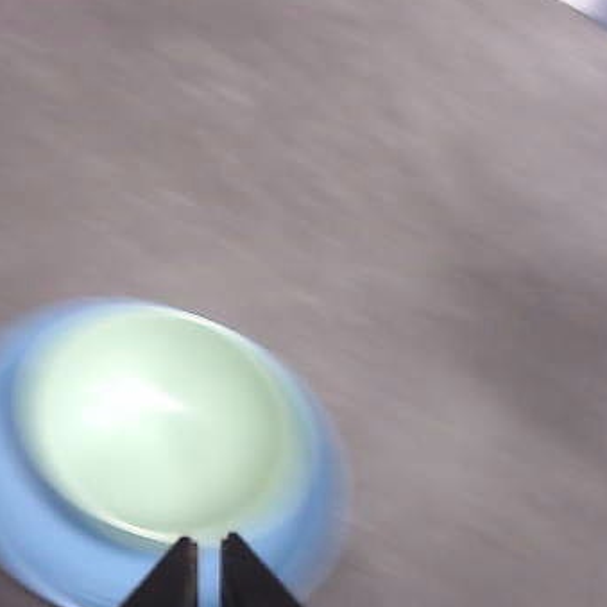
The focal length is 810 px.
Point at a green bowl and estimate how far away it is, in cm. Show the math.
Pixel: (158, 425)
Opposite edges: (101, 312), (215, 539)
Size in pixels = √((215 - 101)² + (539 - 312)²) = 254 px
Actual size ≈ 13.7 cm
Depth = focal length · actual size / size in pixels = 810 · 13.7 / 254 = 43.7 cm
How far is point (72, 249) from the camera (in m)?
0.544
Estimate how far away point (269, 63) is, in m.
0.758
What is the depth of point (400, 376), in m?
0.534
